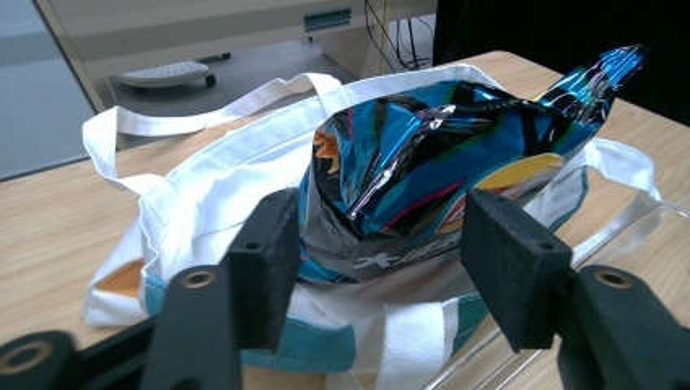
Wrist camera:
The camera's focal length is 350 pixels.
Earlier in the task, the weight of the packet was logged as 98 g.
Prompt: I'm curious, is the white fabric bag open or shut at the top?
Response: Open

Prompt: which is nearer, the tote bag at [202, 187] or the snack bag at [423, 153]
Response: snack bag

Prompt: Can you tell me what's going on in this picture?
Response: Two dark gripper fingers are reaching toward a shiny, colorful foil bag sitting in a white fabric bag on a wooden-looking table.

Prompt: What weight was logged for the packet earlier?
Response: 98 g

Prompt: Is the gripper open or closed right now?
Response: Open

Prompt: checking depth order, pixel [160, 210] or pixel [671, 101] nearer the camera?
Response: pixel [160, 210]

